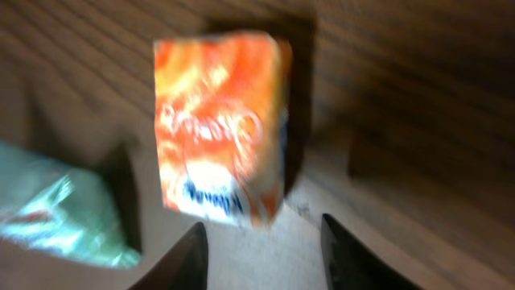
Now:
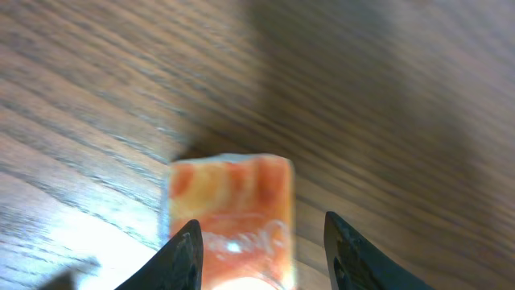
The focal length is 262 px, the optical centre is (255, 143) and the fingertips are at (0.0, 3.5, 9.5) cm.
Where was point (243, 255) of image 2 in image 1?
[213, 143]
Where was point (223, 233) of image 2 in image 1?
[197, 116]
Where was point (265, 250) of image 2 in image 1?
[233, 141]
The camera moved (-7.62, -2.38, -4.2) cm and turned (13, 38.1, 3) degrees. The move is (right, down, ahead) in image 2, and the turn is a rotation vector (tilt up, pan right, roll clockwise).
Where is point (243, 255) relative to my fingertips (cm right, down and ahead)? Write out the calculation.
In image 1: (213, 143)
Lens distortion: small
With the camera's turn undone = (213, 143) rotated by (-13, -38.1, -3) degrees = (-34, 230)
Parallax in x = -34 - 243 = -277 px
Pixels from centre = -34 - 255 = -289 px
Depth = (focal length * move right - pixels from centre * move ahead) / parallax = (262 * (-7.62) - (-289) * (-4.2)) / (-277) = (-1996.44 - 1213.8) / (-277) = -3210.24 / (-277) = 11.6 cm
Right of the camera = (x - centre x) * depth / focal length = (243 - 255) * 11.6 / 262 = -0.5 cm
Down from the camera = (y - centre y) * depth / focal length = (255 - 143) * 11.6 / 262 = 5.0 cm
Offset = (right, down, depth) - fingertips = (-0.5, 5.0, 11.6) - (0.0, 3.5, 9.5) = (-0.5, 1.5, 2.1) cm
Between the fingers? no
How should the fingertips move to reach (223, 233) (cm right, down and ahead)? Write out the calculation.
In image 1: (197, 116)
Lens distortion: small
With the camera's turn undone = (197, 116) rotated by (-13, -38.1, -3) degrees = (-66, 191)
Parallax in x = -66 - 223 = -289 px
Pixels from centre = -66 - 255 = -321 px
Depth = (focal length * move right - pixels from centre * move ahead) / parallax = (262 * (-7.62) - (-321) * (-4.2)) / (-289) = (-1996.44 - 1348.2) / (-289) = -3344.64 / (-289) = 11.6 cm
Right of the camera = (x - centre x) * depth / focal length = (223 - 255) * 11.6 / 262 = -1.4 cm
Down from the camera = (y - centre y) * depth / focal length = (233 - 143) * 11.6 / 262 = 4.0 cm
Offset = (right, down, depth) - fingertips = (-1.4, 4.0, 11.6) - (0.0, 3.5, 9.5) = (-1.4, 0.5, 2.1) cm
Between the fingers? no
